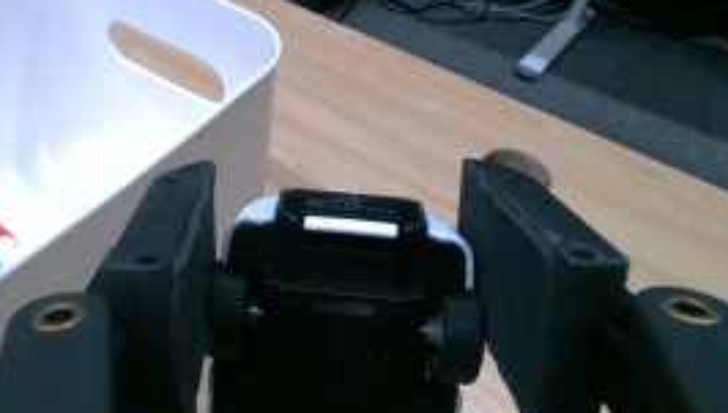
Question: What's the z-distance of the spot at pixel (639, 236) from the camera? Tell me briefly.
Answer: Approximately 418 mm.

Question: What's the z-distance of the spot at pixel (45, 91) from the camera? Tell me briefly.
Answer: Approximately 331 mm.

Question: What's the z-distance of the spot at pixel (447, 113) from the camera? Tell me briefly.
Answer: Approximately 480 mm.

